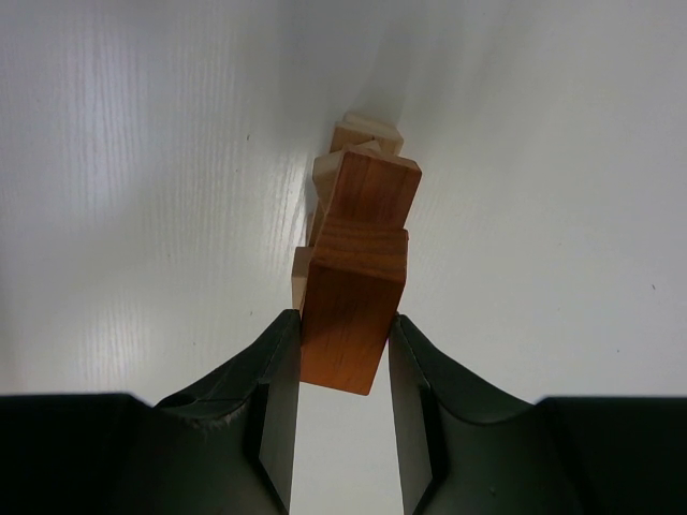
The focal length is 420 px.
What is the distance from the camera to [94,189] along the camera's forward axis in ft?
0.78

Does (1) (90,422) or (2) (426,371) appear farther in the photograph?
(2) (426,371)

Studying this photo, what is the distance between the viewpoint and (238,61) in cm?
21.0

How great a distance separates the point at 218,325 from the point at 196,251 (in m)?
0.06

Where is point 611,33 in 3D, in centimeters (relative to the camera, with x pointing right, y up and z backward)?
(13.2, 11.6, -21.1)

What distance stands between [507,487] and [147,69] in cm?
23.7

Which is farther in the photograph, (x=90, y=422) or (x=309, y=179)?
(x=309, y=179)

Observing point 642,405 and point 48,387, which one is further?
point 48,387

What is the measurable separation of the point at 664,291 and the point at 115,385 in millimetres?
404

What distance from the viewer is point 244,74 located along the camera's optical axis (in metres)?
0.21

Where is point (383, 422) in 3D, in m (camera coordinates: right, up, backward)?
(0.027, -0.131, -0.347)

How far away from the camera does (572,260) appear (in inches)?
10.89

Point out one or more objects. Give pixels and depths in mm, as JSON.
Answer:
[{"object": "reddish-brown block", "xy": [349, 323], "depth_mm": 141}]

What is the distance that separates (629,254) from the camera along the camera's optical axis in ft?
0.91

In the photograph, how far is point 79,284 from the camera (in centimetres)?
26.9

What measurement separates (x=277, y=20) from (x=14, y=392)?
0.32m

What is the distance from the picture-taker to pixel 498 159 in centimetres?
24.1

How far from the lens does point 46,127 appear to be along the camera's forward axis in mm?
221
